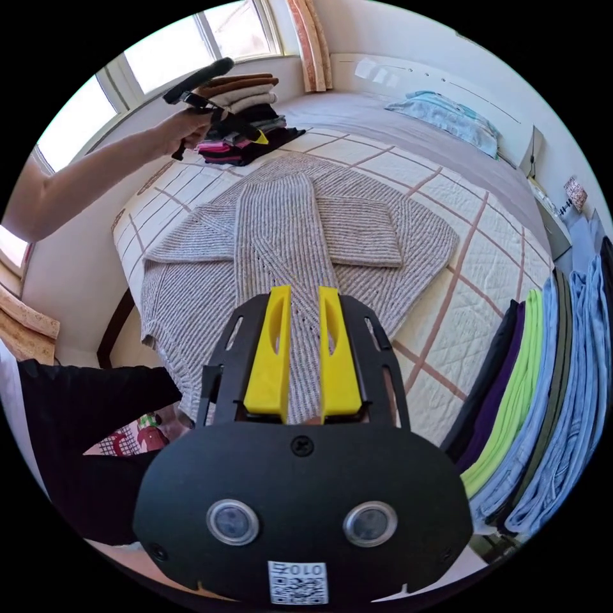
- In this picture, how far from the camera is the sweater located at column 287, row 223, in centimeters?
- About 29.1 cm.
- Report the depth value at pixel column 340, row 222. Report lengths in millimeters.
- 286 mm or so.
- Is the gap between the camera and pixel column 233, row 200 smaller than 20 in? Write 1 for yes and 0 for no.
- 1
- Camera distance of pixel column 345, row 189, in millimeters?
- About 334 mm.
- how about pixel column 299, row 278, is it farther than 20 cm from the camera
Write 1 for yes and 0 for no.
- 1
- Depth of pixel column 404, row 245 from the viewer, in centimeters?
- Approximately 27.1 cm.
